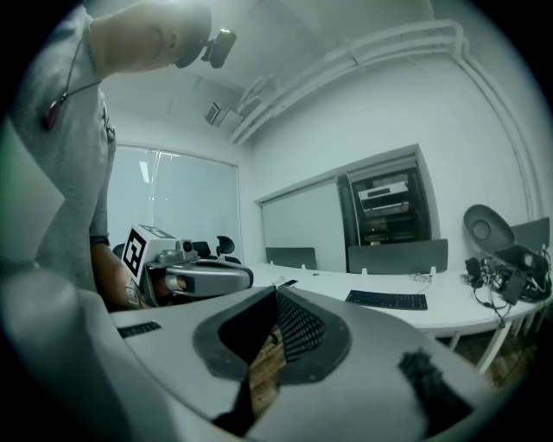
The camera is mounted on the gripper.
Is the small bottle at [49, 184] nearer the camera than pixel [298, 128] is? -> I can't spot any small bottle.
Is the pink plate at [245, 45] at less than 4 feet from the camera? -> No pink plate in view, so I can't say.
keyboard visible? -> yes
Which has the larger depth value, pixel [359, 222] or pixel [272, 134]? -> Between pixel [272, 134] and pixel [359, 222], the one that lies farther from the camera is pixel [272, 134].
